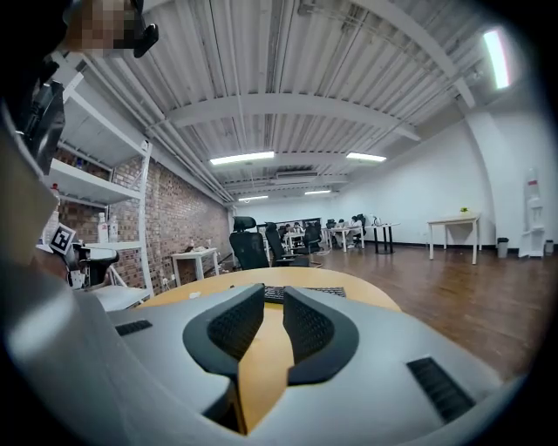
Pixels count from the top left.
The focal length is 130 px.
Prompt: Point to a keyboard, then give the depth in metres.
Response: x=275, y=294, 0.46 m

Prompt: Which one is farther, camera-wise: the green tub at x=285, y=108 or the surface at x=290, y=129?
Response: No green tub visible.

